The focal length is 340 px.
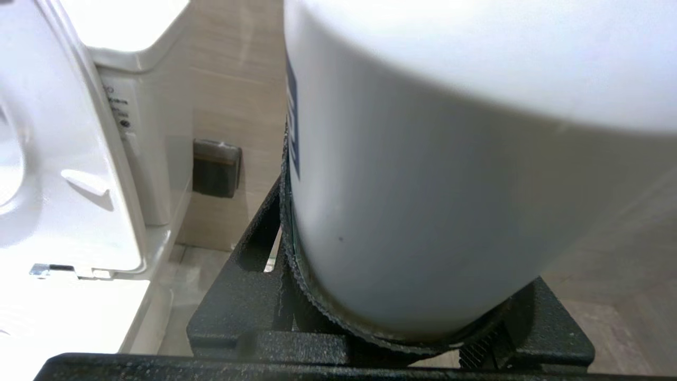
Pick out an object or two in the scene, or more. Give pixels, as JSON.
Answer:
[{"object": "cleaner", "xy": [433, 201]}]

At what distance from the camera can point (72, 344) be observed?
0.411 metres
